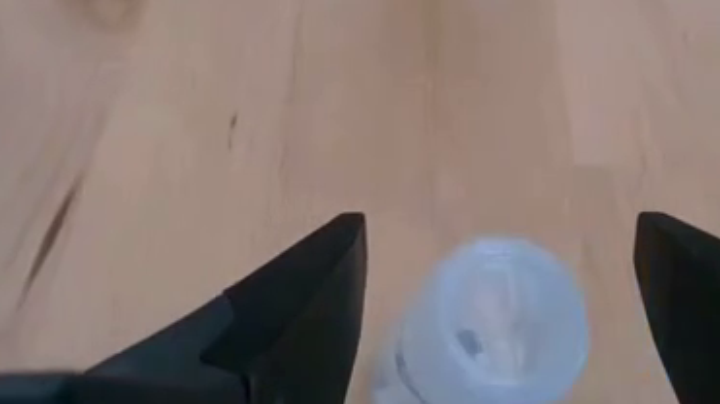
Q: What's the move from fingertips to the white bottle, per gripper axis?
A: Left: 0.4 centimeters; down: 1.7 centimeters; back: 0.7 centimeters
